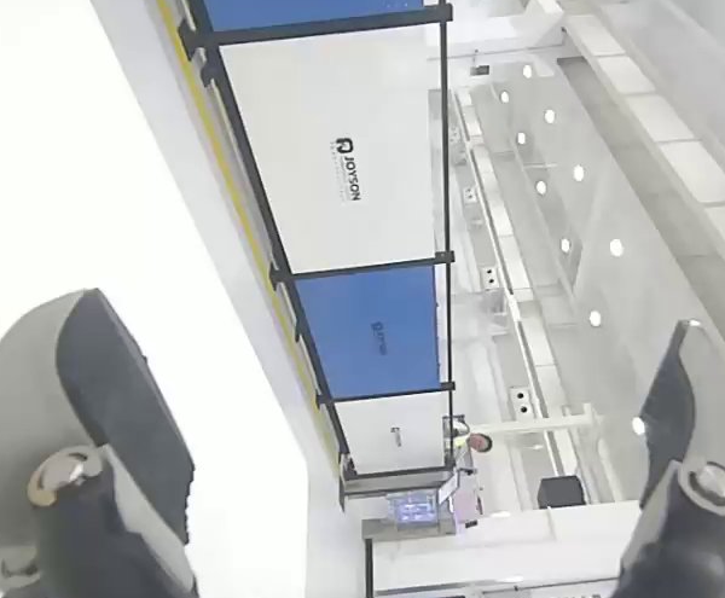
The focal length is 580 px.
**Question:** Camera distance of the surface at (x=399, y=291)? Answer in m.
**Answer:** Close to 3.058 metres.

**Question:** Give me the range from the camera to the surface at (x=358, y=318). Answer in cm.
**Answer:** 322.2 centimetres from the camera.

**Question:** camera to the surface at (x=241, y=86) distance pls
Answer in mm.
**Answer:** 2281 millimetres.

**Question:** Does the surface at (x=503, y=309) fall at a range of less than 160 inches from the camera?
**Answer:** No

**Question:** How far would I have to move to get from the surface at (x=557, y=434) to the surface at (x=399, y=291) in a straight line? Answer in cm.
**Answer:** Straight line: 312.0 centimetres.

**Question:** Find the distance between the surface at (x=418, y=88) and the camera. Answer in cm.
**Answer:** 225.0 centimetres, roughly.

